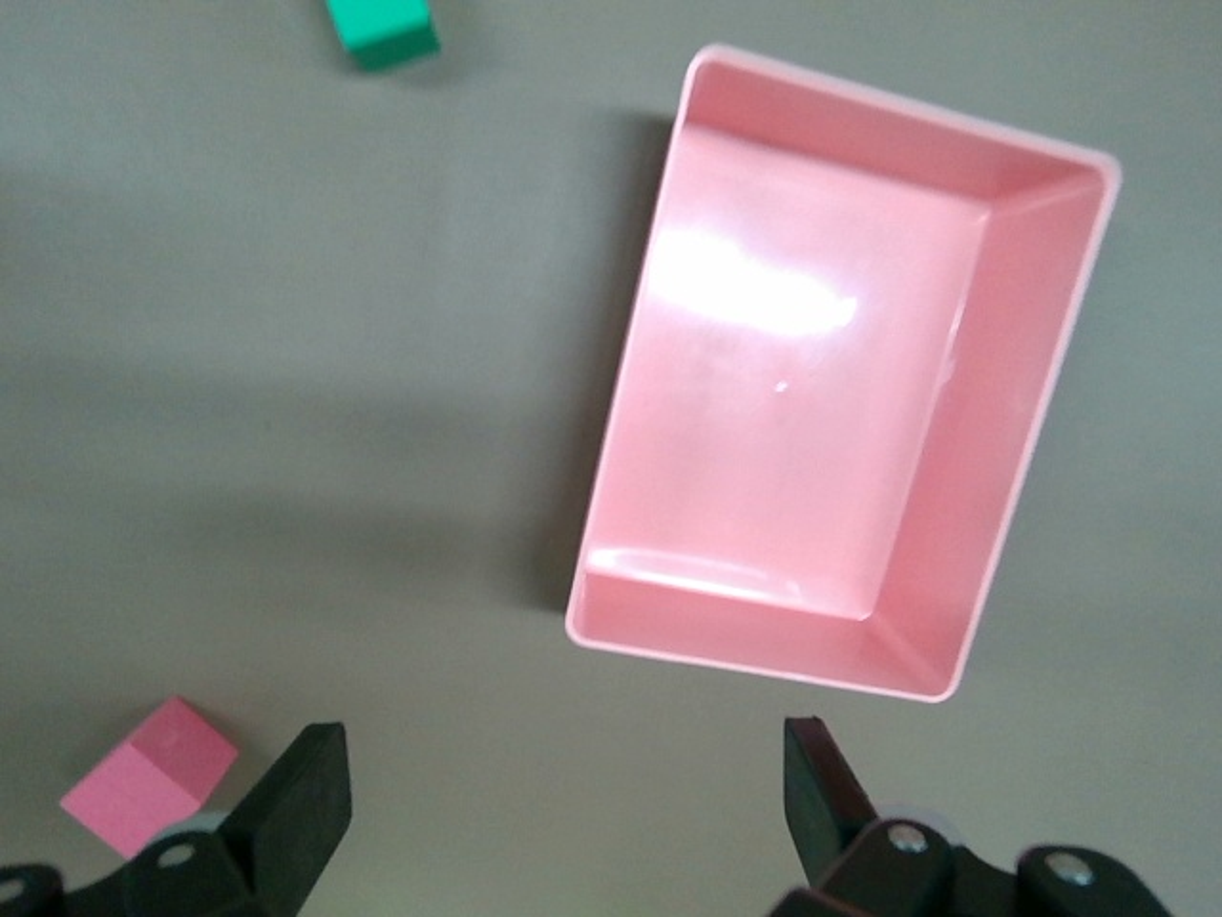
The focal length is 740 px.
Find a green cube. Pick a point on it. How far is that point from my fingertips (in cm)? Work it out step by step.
Where the fingertips would meet: pixel (566, 730), depth ≈ 16.4 cm
Green cube: pixel (384, 33), depth ≈ 39.4 cm
Ahead = object depth - fingertip depth = 39.4 - 16.4 = 23.0 cm
Right of the fingertips ≈ -11.3 cm
Down from the fingertips ≈ -29.0 cm
Straight-line distance = sqrt(ahead^2 + right^2 + down^2) = sqrt(23.0^2 + (-11.3)^2 + (-29.0)^2) = 38.7 cm
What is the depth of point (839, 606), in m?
0.534
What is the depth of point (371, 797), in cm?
53.1
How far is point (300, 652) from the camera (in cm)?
50.5
